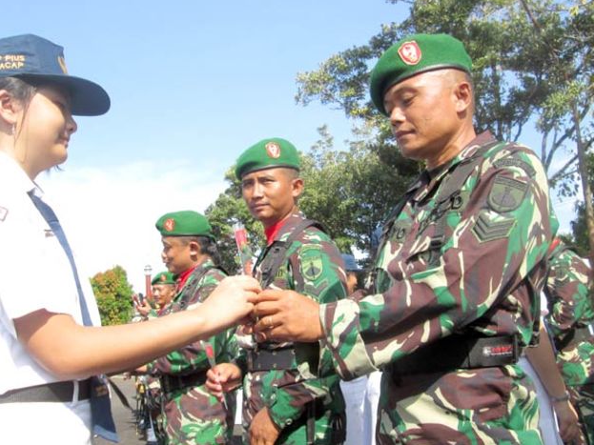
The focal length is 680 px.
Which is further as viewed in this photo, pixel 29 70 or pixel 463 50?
pixel 463 50

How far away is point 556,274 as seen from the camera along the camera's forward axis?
479cm

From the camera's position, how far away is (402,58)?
7.60 ft

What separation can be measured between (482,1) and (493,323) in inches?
590

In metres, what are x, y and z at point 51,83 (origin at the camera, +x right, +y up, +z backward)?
(-0.68, 0.39, -1.87)

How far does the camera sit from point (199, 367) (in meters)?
4.38

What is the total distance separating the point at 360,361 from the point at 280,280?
1.69m

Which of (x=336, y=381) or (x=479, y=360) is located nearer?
(x=479, y=360)

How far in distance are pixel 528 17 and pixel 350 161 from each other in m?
8.61

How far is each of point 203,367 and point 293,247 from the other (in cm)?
129

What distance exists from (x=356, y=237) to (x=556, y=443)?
19.4 meters

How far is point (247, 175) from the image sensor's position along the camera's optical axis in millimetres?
4200

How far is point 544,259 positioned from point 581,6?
33.6ft

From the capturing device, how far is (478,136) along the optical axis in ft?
7.69

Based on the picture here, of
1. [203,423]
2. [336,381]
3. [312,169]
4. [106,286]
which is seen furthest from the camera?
[106,286]

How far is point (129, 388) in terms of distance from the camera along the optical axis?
24.7 metres

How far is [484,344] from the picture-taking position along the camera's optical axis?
1.97 metres

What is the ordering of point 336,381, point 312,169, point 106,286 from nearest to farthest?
point 336,381 < point 312,169 < point 106,286

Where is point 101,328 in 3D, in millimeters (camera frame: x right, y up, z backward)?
(-471, -255, -1629)

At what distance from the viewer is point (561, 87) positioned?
13568 millimetres

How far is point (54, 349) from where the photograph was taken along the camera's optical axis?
1537 mm

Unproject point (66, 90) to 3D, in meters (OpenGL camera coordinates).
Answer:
(-0.66, 0.38, -1.93)

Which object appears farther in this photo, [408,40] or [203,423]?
[203,423]
